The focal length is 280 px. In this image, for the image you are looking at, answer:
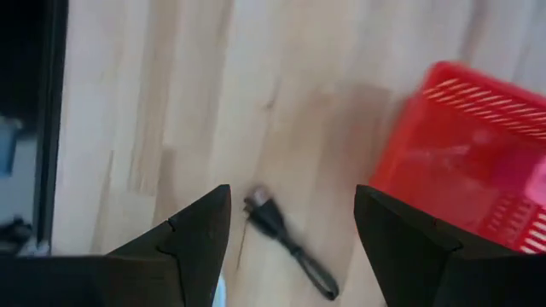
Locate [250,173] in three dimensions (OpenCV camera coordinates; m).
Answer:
(-0.018, 0.019, 0.242)

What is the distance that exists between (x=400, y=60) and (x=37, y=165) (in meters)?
0.332

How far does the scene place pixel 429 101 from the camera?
213 millimetres

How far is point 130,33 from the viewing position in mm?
233

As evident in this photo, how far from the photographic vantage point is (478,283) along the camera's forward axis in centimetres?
5.1

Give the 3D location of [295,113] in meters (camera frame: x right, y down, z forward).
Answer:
(0.020, -0.031, 0.231)

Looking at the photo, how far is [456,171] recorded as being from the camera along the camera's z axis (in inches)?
8.72

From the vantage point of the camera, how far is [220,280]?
251 mm

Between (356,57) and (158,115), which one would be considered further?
(158,115)

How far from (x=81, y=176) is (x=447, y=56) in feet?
1.083

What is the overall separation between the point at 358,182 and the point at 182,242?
7.57 inches

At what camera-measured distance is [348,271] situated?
242 mm

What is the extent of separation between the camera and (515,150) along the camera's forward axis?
0.209 metres

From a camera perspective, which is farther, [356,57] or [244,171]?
[244,171]

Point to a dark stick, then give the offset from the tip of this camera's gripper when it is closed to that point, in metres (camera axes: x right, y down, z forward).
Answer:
[287, 241], offset (0.003, 0.058, 0.126)

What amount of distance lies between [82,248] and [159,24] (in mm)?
223

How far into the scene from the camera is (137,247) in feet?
0.197
